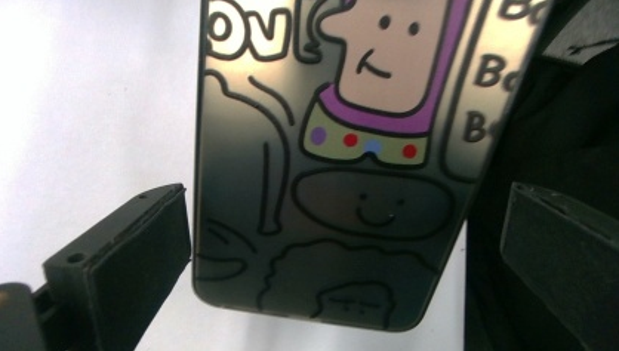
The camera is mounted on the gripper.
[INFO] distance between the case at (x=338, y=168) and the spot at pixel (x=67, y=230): 15.7 cm
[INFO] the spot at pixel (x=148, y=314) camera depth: 7.2 cm
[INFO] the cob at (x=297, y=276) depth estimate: Not found
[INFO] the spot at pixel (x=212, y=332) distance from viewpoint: 15.5 cm
